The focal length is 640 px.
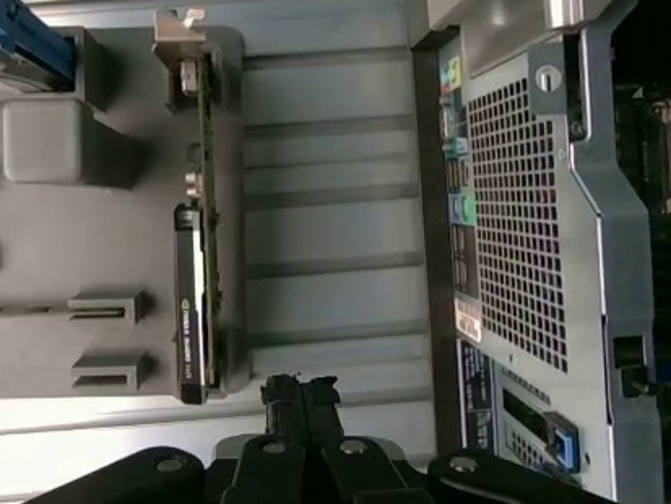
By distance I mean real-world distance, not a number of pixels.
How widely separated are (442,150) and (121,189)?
18.0cm

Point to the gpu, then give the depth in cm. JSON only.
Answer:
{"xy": [197, 257], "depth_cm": 28.1}

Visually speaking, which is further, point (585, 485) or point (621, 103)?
point (621, 103)

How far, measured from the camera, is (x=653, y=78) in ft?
1.196

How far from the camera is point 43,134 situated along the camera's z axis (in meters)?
0.209

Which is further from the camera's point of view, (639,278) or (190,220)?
(190,220)

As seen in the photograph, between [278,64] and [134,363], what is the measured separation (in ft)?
0.606

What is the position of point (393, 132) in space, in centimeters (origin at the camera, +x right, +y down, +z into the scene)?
(3.3, -6.9, 36.9)

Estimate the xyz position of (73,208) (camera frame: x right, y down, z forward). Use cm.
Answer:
(-14.7, -2.4, 34.6)

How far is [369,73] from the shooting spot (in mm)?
365

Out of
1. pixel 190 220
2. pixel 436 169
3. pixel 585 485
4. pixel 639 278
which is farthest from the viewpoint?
pixel 436 169

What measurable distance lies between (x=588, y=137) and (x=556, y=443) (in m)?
0.115

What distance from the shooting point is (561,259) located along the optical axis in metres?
0.238

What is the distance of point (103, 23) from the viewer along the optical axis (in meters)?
0.346

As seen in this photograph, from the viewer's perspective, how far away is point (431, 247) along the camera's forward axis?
1.186 feet

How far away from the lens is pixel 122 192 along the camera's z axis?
0.348 meters

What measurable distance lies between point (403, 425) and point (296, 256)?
0.116m

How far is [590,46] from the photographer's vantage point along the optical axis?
22.1 centimetres
